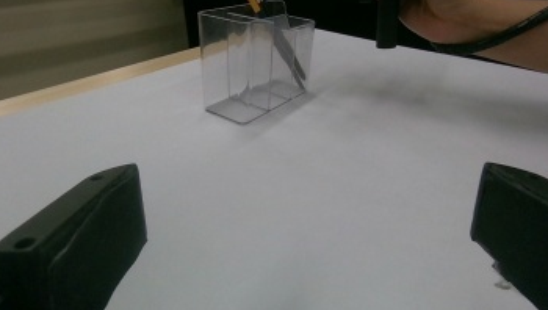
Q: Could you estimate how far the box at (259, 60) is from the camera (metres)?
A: 0.320 metres
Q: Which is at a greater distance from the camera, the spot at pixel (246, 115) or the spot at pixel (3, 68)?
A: the spot at pixel (3, 68)
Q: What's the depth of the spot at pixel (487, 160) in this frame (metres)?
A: 0.313 metres
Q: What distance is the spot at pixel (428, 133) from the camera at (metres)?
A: 0.352 metres
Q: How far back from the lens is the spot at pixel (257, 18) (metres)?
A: 0.374 metres
